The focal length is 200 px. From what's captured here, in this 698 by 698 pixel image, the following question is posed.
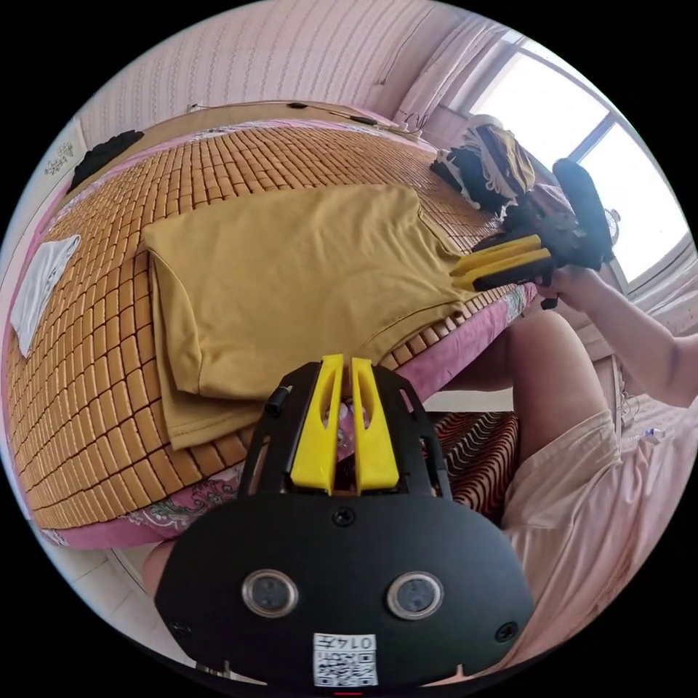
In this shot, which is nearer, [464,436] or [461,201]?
[464,436]

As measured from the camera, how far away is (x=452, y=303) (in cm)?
28.4

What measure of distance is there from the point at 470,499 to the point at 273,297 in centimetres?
36.5

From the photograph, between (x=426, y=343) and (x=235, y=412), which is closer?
(x=235, y=412)

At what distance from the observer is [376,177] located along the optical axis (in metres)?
0.41

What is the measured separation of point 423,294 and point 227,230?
29.3 cm

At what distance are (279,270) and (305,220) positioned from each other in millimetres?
111

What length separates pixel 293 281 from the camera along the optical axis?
0.766 ft

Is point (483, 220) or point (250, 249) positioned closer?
point (250, 249)

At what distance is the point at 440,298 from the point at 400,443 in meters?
0.27

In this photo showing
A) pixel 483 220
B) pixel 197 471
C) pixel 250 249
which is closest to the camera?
pixel 197 471

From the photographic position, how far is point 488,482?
0.23 meters

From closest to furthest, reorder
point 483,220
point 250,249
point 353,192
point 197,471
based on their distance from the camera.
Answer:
1. point 197,471
2. point 250,249
3. point 353,192
4. point 483,220

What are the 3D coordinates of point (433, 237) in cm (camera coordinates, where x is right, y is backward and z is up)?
(16.0, -34.4, 23.3)

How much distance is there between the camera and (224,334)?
7.30 inches

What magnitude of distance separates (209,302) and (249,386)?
0.356 feet

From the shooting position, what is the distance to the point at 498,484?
23.2cm

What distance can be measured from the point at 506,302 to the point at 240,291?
0.53 meters

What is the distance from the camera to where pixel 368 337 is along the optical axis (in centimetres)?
23.4

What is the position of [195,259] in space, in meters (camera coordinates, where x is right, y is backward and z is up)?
(-0.191, -0.191, 0.119)

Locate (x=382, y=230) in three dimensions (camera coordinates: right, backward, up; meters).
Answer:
(0.052, -0.310, 0.215)

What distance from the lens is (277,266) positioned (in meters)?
0.23

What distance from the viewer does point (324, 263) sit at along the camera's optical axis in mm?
255
